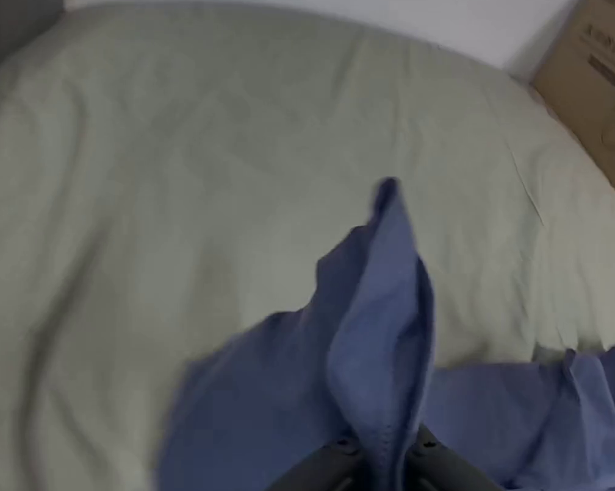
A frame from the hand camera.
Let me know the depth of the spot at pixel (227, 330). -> Somewhere near 24.6 cm.
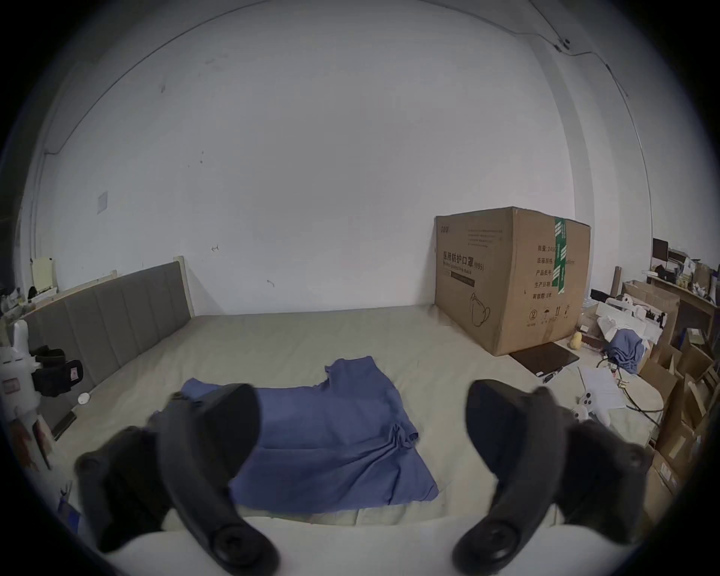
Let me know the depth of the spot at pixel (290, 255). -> Somewhere near 107.6 cm.
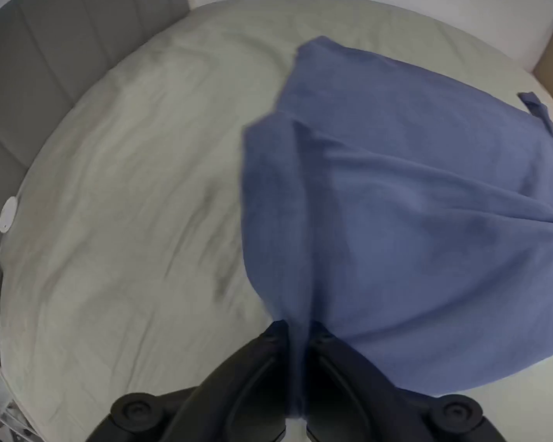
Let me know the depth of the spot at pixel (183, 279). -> Somewhere near 12.5 cm.
